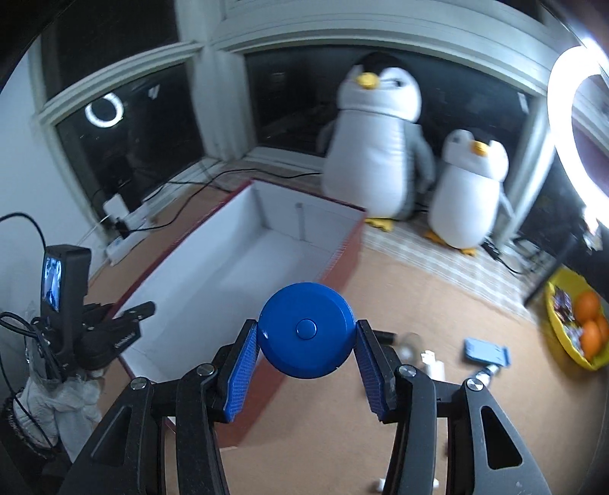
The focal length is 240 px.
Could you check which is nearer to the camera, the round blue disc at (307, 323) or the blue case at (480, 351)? The round blue disc
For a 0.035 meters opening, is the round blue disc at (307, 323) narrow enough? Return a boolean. False
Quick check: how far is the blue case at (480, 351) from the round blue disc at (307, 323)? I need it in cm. ~28.1 centimeters
